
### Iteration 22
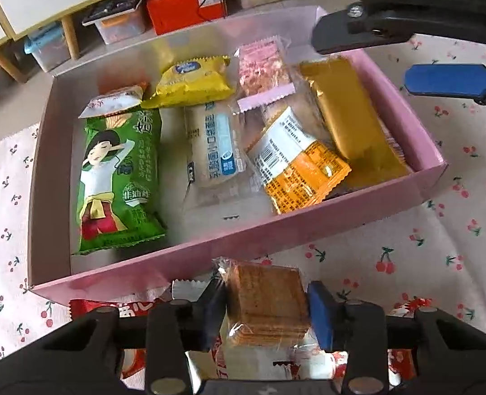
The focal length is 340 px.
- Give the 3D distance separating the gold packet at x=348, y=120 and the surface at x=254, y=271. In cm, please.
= 11
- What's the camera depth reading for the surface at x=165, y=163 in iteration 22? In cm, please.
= 22

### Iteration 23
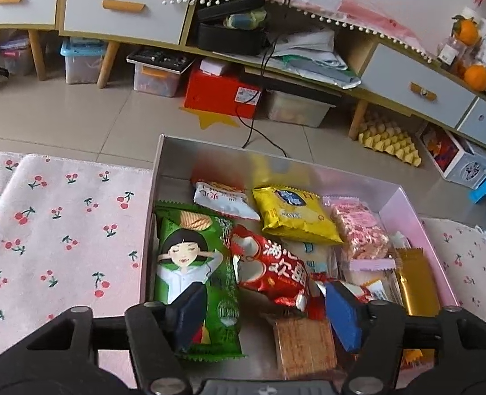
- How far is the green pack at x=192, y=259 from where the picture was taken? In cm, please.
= 18
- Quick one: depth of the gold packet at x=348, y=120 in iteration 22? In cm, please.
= 19
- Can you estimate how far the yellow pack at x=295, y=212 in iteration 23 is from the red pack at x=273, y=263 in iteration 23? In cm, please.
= 6
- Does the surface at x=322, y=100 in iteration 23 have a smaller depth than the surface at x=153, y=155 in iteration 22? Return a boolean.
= false
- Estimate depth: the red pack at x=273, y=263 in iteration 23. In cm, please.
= 20
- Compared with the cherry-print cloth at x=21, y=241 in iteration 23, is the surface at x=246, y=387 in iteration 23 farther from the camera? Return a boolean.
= false
